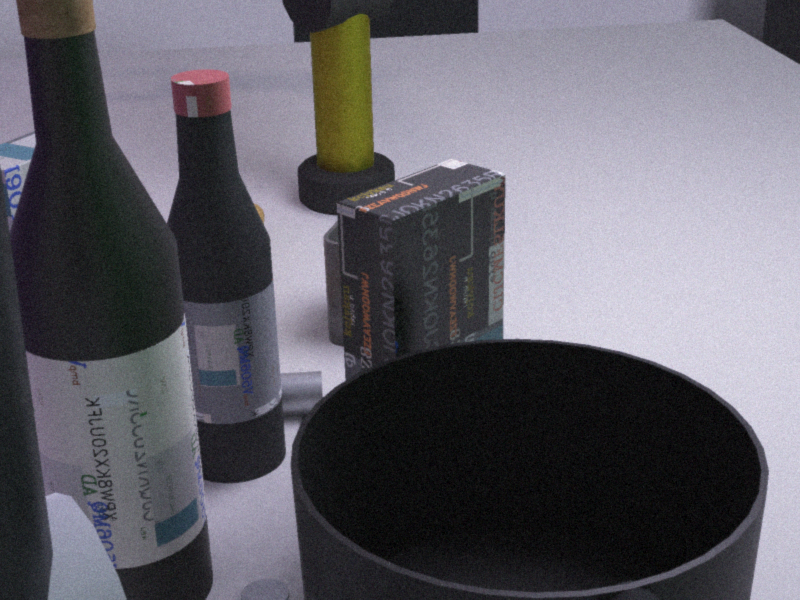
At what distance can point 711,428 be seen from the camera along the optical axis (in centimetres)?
56.1

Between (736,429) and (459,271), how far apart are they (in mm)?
160

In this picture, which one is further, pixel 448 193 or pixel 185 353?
pixel 448 193

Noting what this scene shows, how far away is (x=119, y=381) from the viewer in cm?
53.3

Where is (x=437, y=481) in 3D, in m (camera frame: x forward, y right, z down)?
(0.633, 0.019, 0.094)

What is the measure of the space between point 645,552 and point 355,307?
0.634ft

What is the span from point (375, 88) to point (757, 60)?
0.485 m

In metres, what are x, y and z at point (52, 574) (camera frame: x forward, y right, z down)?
(0.394, -0.112, 0.088)

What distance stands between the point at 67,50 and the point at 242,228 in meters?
0.178

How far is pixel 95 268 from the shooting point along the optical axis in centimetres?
51.1

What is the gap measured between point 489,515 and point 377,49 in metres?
1.082

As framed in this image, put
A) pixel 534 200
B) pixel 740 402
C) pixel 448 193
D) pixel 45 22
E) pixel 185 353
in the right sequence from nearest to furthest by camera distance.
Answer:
pixel 45 22
pixel 185 353
pixel 448 193
pixel 740 402
pixel 534 200

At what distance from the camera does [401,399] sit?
604 mm

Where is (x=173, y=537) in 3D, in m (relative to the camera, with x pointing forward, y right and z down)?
(0.579, -0.107, 0.112)

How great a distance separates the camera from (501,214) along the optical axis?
2.080 ft

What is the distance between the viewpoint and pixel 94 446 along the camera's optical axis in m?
0.544

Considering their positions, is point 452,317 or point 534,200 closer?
point 452,317

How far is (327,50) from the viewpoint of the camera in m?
1.039

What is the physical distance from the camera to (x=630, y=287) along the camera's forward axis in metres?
0.935

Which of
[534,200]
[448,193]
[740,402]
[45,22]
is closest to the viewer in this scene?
[45,22]

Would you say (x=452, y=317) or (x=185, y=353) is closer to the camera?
(x=185, y=353)

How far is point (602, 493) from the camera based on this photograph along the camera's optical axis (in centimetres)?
62.9

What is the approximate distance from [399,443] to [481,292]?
0.091m
